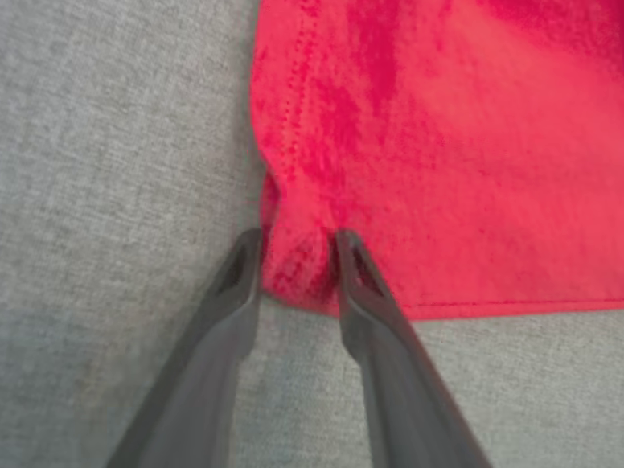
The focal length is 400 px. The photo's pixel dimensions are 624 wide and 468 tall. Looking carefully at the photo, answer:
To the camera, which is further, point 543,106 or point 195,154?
point 543,106

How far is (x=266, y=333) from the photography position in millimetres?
97

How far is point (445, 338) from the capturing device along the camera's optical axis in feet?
0.418

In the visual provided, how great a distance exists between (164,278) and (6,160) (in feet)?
0.128

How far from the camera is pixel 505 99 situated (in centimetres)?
13.5

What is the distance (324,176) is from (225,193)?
2.9cm

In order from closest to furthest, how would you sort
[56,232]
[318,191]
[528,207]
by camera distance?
1. [56,232]
2. [318,191]
3. [528,207]

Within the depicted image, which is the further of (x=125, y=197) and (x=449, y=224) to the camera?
(x=449, y=224)

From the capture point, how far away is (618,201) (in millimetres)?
158

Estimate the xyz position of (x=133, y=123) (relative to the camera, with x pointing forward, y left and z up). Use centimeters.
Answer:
(8.4, 3.9, 2.4)

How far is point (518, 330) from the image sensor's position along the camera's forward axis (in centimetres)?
13.6

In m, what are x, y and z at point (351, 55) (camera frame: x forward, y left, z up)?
(0.112, -0.011, 0.051)

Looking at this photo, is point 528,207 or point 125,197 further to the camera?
point 528,207

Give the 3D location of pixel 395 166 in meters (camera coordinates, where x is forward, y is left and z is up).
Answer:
(0.117, -0.024, 0.020)

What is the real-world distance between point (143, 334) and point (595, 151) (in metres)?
0.167

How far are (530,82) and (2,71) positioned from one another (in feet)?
0.515

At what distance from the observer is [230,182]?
9.4 centimetres

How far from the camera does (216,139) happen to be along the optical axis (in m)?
0.093

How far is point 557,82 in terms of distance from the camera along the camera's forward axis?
0.148 metres

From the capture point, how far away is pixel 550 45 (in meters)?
0.149

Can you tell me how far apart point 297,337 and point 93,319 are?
47 mm

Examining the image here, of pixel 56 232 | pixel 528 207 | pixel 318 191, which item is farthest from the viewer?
pixel 528 207

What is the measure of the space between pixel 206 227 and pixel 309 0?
0.229ft
